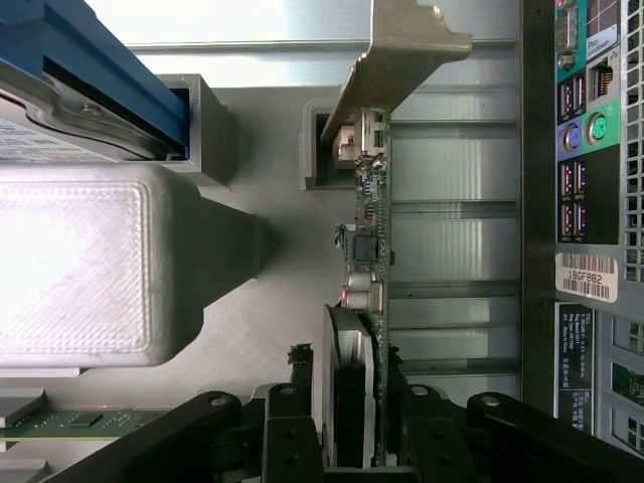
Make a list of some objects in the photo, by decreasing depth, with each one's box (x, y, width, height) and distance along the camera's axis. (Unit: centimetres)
1. green circuit board: [0, 409, 164, 33], 17.8 cm
2. green circuit board: [355, 110, 36, 350], 12.5 cm
3. white plastic box: [0, 163, 205, 204], 5.2 cm

